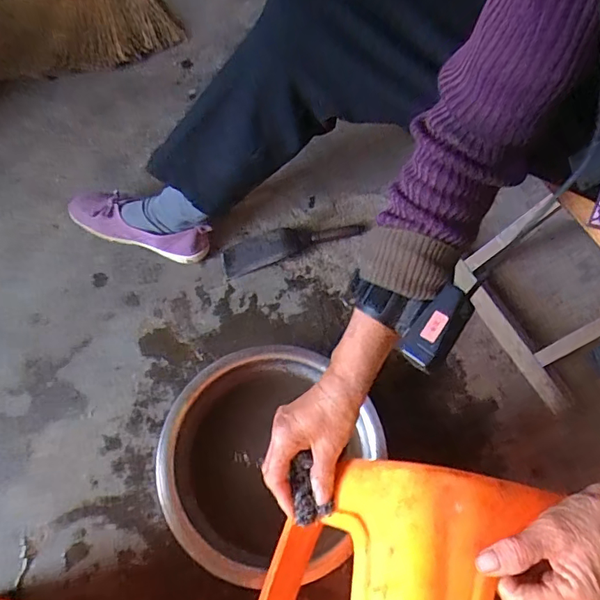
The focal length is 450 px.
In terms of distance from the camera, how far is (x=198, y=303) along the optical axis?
2.456ft

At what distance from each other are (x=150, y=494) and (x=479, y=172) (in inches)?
23.37

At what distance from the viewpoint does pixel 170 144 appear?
577mm

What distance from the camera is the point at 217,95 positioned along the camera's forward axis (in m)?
0.51

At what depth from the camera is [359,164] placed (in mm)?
805

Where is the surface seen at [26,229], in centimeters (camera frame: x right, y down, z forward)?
(-47.1, -12.2, 78.3)

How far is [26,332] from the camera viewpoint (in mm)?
714

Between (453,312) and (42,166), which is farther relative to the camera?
(42,166)

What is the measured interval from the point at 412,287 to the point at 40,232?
68.9 centimetres

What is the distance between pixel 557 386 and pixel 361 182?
461mm

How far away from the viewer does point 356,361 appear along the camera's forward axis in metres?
0.38

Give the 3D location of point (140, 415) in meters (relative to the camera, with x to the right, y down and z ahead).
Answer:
(-0.240, 0.174, 0.686)

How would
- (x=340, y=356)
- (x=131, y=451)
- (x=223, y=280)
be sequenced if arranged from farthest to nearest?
(x=223, y=280)
(x=131, y=451)
(x=340, y=356)

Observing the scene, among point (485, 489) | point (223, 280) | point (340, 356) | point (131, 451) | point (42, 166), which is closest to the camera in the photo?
point (485, 489)

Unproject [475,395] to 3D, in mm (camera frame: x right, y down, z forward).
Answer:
(266, 146, 691)

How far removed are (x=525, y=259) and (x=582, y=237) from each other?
0.10m

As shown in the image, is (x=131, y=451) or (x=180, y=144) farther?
(x=131, y=451)

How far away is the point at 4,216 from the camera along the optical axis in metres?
0.79

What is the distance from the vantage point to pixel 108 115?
0.84 meters

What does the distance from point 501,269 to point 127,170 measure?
706 millimetres

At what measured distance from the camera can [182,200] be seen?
2.203ft

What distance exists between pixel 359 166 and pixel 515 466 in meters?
0.54

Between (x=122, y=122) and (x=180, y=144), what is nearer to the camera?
(x=180, y=144)
